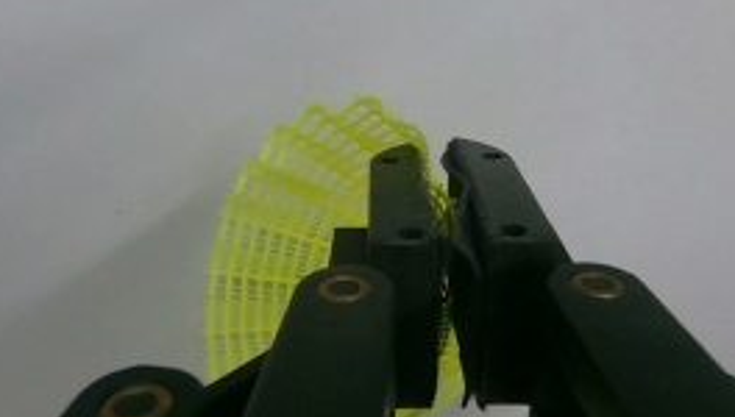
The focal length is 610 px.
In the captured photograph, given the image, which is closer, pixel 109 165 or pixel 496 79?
pixel 109 165

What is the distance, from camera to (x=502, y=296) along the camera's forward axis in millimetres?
83

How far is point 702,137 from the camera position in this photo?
17.8cm

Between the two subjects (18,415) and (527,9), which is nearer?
(18,415)

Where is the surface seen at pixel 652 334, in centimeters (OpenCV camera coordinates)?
(3.2, 1.4, 6.6)

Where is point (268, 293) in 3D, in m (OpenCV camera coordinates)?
(-0.021, 0.019, 0.133)

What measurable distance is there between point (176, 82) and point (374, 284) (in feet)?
0.30

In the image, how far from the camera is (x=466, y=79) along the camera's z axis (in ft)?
0.54

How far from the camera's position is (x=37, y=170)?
0.14 m

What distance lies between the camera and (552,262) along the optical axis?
83 mm

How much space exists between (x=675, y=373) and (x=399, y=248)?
0.128ft

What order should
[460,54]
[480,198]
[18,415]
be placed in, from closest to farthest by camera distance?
[480,198], [18,415], [460,54]

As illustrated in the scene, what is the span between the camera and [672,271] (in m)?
0.17

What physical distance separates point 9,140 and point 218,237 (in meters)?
0.05

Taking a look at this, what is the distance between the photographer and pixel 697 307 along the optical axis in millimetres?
168

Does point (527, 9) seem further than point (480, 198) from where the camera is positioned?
Yes

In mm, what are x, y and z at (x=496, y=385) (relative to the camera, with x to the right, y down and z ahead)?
(19, 25, 85)

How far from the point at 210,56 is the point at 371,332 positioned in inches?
4.04

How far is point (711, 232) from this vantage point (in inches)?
6.81

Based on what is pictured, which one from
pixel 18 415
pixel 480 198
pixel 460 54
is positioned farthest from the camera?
pixel 460 54

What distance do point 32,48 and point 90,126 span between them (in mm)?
22

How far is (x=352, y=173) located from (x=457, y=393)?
60 millimetres

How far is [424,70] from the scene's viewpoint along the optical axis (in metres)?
0.16
